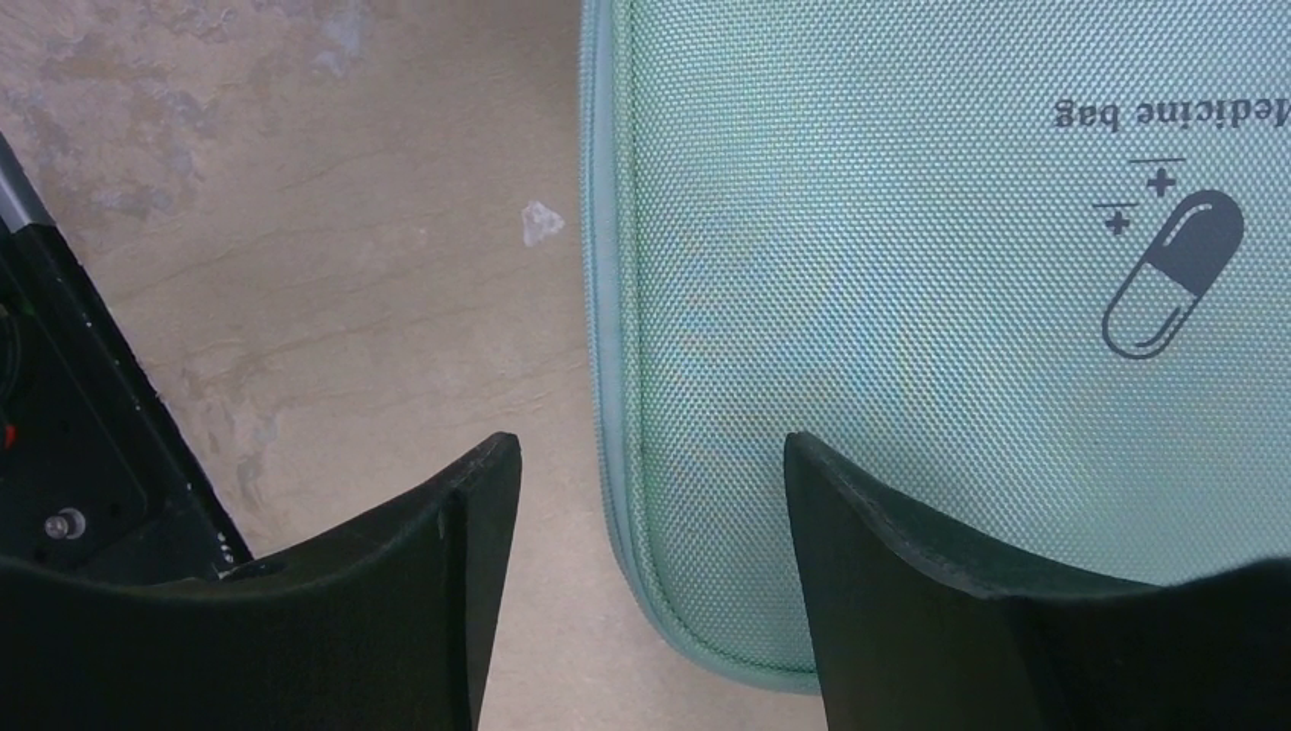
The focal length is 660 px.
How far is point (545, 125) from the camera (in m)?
0.25
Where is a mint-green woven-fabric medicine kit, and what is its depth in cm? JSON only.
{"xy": [938, 201], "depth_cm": 14.8}
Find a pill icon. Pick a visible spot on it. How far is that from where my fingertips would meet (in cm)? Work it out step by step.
Where the fingertips would meet: at (650, 444), depth: about 15.0 cm
Pill icon: at (1189, 252), depth: about 14.3 cm
Forward = object depth - fingertip depth = 14.3 - 15.0 = -0.7 cm
Right of the fingertips: about 11.8 cm
Down from the fingertips: about -4.3 cm
Straight-line distance = sqrt(forward^2 + right^2 + down^2) = sqrt((-0.7)^2 + 11.8^2 + (-4.3)^2) = 12.6 cm
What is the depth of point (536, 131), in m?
0.26
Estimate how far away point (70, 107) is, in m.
0.27
